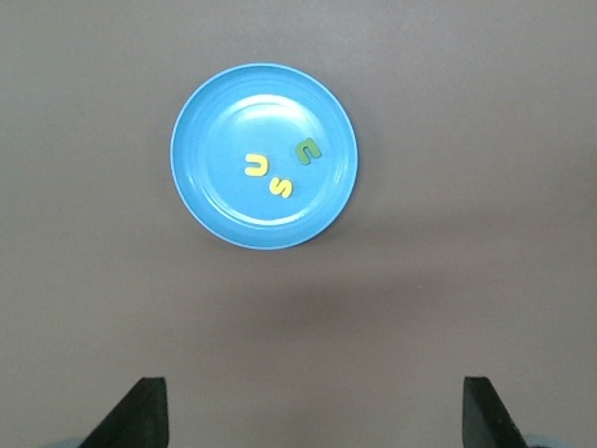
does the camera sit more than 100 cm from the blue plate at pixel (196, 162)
No.
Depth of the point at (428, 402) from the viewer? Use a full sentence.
The point at (428, 402) has a depth from the camera of 60.5 cm.
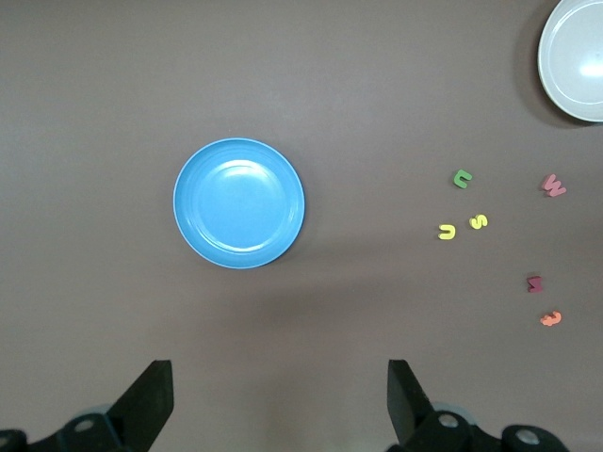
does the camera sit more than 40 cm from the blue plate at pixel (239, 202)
Yes.
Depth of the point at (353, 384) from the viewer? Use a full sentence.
The point at (353, 384) has a depth from the camera of 62.4 cm.
